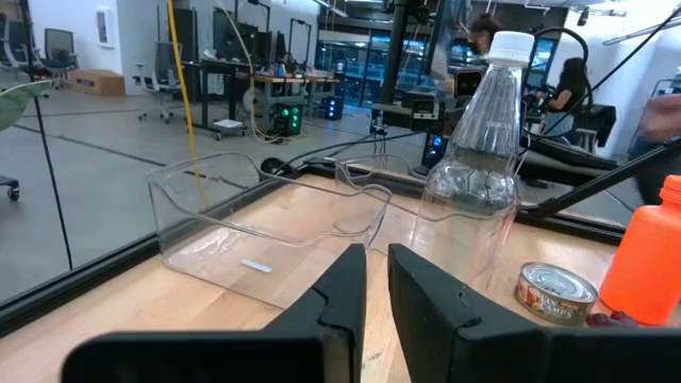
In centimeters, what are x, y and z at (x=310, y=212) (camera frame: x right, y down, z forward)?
(-5.8, 2.9, 60.9)

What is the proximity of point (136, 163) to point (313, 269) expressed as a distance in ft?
11.540

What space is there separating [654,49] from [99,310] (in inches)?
242.07

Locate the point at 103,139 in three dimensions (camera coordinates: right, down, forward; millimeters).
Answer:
(-2713, -630, 3865)

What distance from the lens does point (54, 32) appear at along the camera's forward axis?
5.258 meters

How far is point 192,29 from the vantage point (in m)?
4.778

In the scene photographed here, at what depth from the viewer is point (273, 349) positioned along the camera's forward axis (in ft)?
0.114

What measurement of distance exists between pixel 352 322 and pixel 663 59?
6.115 m

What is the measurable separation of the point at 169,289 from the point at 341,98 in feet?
16.934

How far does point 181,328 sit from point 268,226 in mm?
238

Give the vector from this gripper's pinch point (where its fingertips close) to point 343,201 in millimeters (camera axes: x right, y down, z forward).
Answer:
(-10, -7, 572)

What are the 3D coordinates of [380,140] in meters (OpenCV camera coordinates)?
(0.143, -0.210, 1.331)

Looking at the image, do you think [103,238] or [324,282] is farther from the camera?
[103,238]

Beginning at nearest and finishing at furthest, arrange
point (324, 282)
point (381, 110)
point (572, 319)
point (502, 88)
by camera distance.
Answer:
1. point (324, 282)
2. point (502, 88)
3. point (572, 319)
4. point (381, 110)

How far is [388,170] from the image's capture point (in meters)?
0.887

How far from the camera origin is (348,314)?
0.207 feet

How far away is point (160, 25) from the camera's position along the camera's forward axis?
552.1 cm

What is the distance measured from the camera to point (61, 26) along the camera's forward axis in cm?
530.6

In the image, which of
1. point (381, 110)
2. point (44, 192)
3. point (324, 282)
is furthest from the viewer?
point (44, 192)

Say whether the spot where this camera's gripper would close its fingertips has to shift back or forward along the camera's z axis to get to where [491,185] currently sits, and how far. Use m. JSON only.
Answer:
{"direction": "forward", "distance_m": 0.181}

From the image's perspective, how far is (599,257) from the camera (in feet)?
1.940

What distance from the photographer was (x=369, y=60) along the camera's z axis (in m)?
5.120

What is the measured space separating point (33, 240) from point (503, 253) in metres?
2.386

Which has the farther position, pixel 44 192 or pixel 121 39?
pixel 121 39

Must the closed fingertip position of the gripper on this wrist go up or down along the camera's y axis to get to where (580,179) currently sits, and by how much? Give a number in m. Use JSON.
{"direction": "up", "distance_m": 0.067}

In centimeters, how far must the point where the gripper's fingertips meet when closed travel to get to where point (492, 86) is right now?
23.9

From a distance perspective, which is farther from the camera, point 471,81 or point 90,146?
point 90,146
